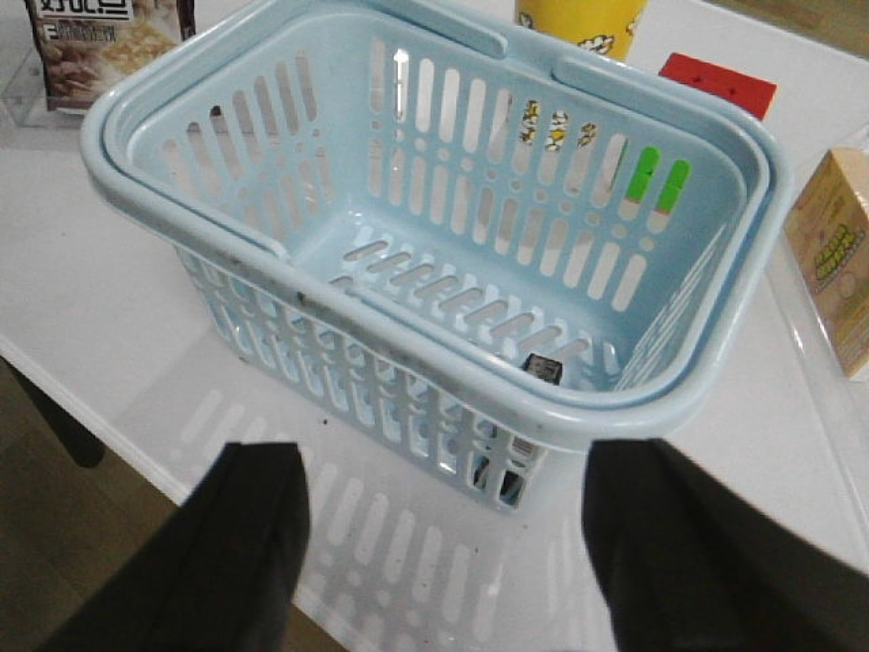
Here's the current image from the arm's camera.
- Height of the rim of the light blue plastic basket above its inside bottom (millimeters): 179 millimetres
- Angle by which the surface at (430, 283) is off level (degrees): 4 degrees
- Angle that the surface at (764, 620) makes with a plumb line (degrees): 10 degrees
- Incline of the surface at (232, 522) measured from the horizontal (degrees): 35 degrees
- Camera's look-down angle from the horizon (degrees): 54 degrees
